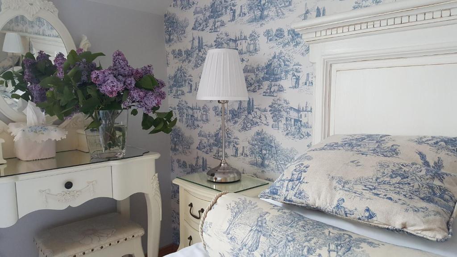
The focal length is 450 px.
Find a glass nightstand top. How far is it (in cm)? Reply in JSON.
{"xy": [226, 186], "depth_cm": 169.6}
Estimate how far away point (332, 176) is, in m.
1.124
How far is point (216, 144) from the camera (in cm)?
204.5
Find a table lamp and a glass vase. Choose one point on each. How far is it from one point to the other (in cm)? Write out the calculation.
Table lamp: at (222, 91), depth ≈ 163.5 cm
Glass vase: at (108, 134), depth ≈ 167.0 cm
Offset across the image ≈ 45.3 cm
Depth offset = 167.0 - 163.5 = 3.5 cm
Straight-line distance = sqrt(offset across the image^2 + depth offset^2) = sqrt(45.3^2 + 3.5^2) = 45.4 cm
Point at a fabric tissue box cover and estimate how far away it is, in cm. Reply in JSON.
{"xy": [35, 140], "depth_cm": 167.7}
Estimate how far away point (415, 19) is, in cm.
129.8
